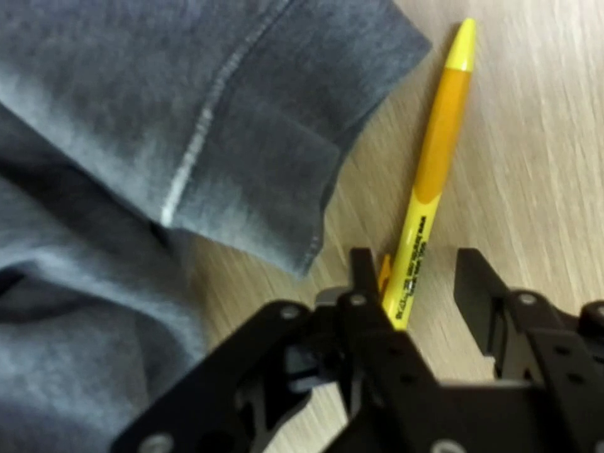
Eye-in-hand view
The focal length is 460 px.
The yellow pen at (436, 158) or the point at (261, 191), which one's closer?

the point at (261, 191)

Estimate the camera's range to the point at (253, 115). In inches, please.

around 5.4 in

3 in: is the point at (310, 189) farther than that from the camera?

yes

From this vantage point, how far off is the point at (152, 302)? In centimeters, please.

around 13.3 cm

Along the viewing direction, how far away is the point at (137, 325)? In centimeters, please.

around 13.9 cm

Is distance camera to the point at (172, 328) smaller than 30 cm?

yes

